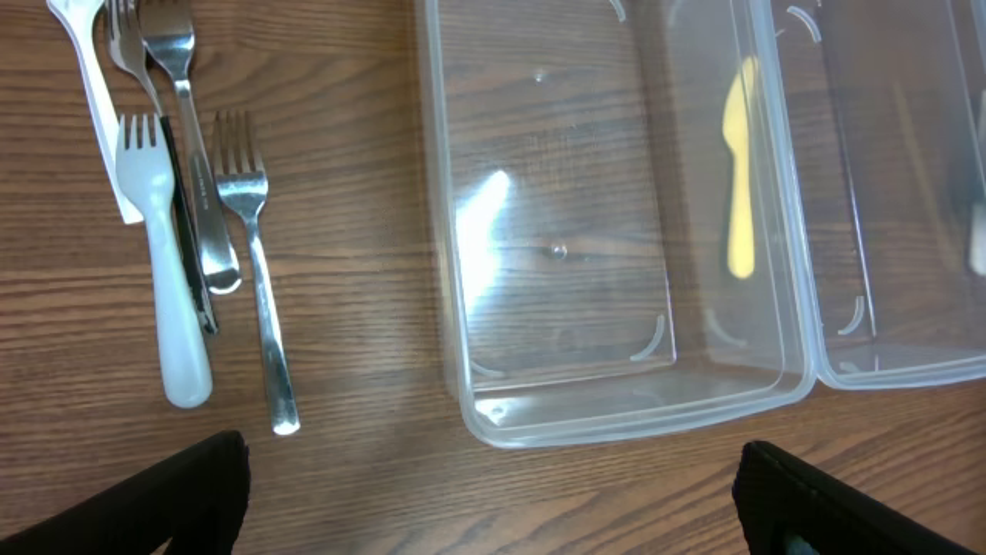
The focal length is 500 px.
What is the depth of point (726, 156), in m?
0.306
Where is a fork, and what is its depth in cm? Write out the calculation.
Position in the image: (238, 162)
Edges: (228, 114), (292, 432)
Apparent span = sqrt((292 - 228)**2 + (432 - 114)**2) = 324 px
Physical span ~ 18.2 cm
Distance = focal length * physical span / apparent span = 500 * 18.2 / 324 = 28.1 cm
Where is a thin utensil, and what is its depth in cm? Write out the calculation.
Position in the image: (145, 174)
Edges: (133, 117), (191, 407)
Apparent span = sqrt((191 - 133)**2 + (407 - 117)**2) = 296 px
Physical span ~ 15.7 cm
Distance = focal length * physical span / apparent span = 500 * 15.7 / 296 = 26.5 cm
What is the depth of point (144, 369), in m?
0.255
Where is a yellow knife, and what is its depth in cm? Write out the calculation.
Position in the image: (741, 248)
Edges: (737, 278), (740, 70)
Apparent span = sqrt((740 - 737)**2 + (278 - 70)**2) = 208 px
Physical span ~ 12.0 cm
Distance = focal length * physical span / apparent span = 500 * 12.0 / 208 = 28.8 cm
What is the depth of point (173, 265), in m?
0.260
